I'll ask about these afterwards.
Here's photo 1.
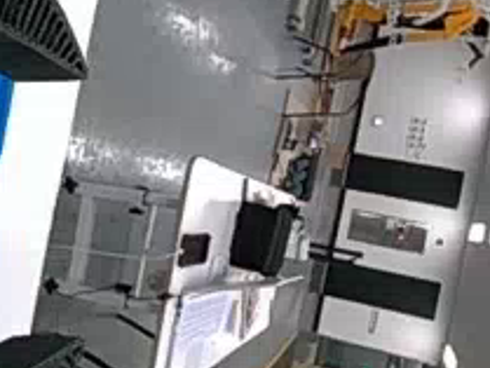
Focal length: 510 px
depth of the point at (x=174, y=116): 267 cm
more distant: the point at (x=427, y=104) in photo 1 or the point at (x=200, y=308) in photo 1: the point at (x=427, y=104) in photo 1
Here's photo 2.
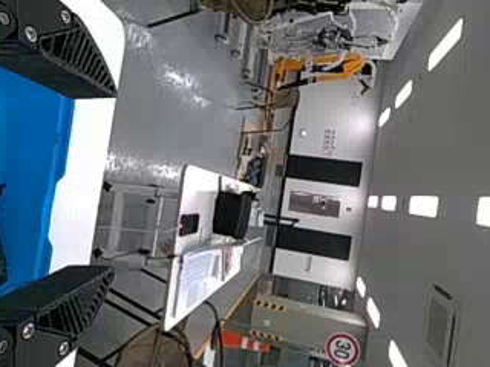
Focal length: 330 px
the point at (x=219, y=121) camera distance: 365 cm
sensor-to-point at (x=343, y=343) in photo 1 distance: 884 cm
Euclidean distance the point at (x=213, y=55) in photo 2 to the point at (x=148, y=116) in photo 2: 129 cm
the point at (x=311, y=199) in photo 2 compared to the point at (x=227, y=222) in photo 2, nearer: the point at (x=227, y=222) in photo 2
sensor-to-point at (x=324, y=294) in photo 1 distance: 896 cm
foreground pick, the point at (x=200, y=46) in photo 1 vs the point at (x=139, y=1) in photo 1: the point at (x=139, y=1) in photo 1
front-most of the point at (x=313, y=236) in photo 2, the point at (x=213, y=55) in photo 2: the point at (x=213, y=55) in photo 2
